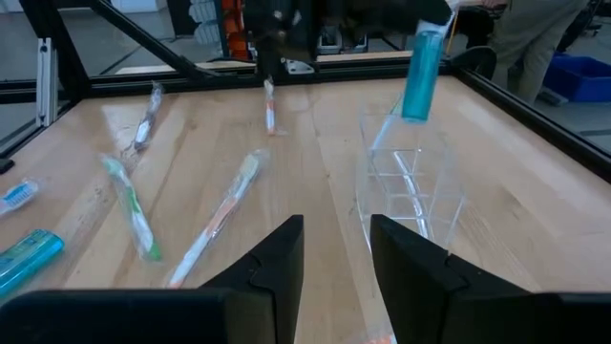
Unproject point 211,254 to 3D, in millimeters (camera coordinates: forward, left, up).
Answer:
(270, 84, -71)

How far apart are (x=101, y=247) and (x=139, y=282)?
6.4 cm

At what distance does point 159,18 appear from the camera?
4498 mm

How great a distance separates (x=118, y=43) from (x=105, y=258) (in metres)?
4.60

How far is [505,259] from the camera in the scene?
0.839ft

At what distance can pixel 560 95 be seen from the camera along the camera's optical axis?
245.5 centimetres

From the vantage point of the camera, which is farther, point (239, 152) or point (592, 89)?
point (592, 89)

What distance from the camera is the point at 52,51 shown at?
50.8cm

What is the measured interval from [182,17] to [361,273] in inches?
172.77

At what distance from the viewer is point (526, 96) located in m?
1.95

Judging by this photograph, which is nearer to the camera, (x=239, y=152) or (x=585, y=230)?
(x=585, y=230)

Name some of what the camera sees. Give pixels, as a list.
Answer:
- clear cup (410, 195)

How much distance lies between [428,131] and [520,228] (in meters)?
0.19

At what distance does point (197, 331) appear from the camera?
3.6 cm

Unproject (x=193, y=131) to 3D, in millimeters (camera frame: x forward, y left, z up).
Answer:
(457, 169, 63)

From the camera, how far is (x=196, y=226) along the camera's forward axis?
298mm

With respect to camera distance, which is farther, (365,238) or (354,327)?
(365,238)

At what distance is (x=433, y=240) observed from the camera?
0.28 meters
